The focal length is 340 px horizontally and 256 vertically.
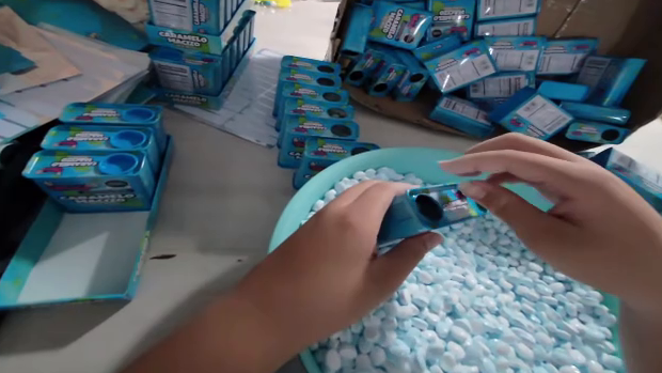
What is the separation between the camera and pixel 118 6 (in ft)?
1.30

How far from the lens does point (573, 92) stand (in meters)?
0.51

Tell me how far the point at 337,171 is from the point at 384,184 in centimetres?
8.8

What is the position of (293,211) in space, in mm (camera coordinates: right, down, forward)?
(-30, 25, 286)

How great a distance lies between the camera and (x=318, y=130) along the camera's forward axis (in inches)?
14.26

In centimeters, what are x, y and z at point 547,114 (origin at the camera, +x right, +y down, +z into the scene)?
(31.8, -13.9, 47.6)

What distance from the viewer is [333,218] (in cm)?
21.4

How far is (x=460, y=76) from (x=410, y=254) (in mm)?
414

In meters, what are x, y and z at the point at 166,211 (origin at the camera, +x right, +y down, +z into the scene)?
(-0.178, 0.033, 0.390)

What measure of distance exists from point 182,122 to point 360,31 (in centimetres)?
29.5

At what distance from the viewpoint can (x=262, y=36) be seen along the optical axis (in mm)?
662

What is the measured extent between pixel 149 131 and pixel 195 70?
0.455ft

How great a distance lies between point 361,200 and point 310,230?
39mm

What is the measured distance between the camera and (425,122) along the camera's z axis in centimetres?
51.5

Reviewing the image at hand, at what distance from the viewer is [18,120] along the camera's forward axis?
31.2 centimetres

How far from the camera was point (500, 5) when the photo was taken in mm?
464

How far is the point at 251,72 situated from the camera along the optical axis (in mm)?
564

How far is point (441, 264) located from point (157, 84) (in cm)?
43.4
